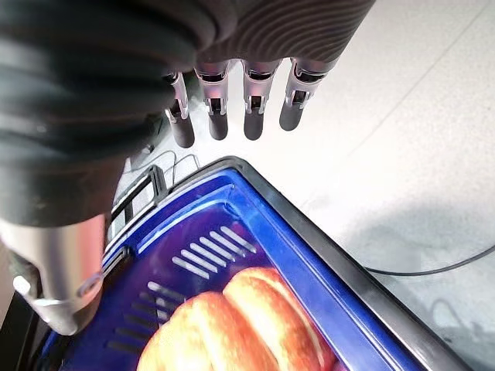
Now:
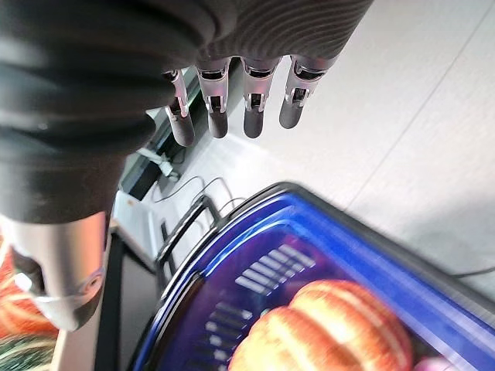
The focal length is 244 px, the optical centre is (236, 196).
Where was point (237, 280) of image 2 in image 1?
[172, 260]
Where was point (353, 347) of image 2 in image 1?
[272, 341]
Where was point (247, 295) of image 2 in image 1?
[182, 276]
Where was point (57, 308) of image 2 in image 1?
on the gripper
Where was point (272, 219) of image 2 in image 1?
[212, 197]
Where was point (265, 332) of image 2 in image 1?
[185, 318]
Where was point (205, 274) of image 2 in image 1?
[137, 251]
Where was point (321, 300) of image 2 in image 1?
[250, 287]
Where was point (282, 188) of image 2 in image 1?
[227, 163]
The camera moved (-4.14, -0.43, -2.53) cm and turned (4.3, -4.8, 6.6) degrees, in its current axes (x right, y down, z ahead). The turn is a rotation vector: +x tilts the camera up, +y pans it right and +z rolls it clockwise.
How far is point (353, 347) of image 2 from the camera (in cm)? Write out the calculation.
In image 1: (272, 341)
Lens distortion: small
With the camera's turn undone = (272, 341) rotated by (-4.3, 4.8, -6.6) degrees = (314, 363)
Parallax in x = 314 − 353 = -39 px
Pixels from centre = 314 − 236 = 78 px
Depth = (focal length × move right − pixels from centre × move ahead) / parallax = (244 × (-4.14) − 78 × (-2.53)) / (-39) = (-1010.16 − (-197.34)) / (-39) = -812.82 / (-39) = 20.8 cm
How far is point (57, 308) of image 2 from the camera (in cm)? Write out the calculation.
In image 1: it moves with the camera, so can't triangulate
Estimated depth ≈ 7.1 cm
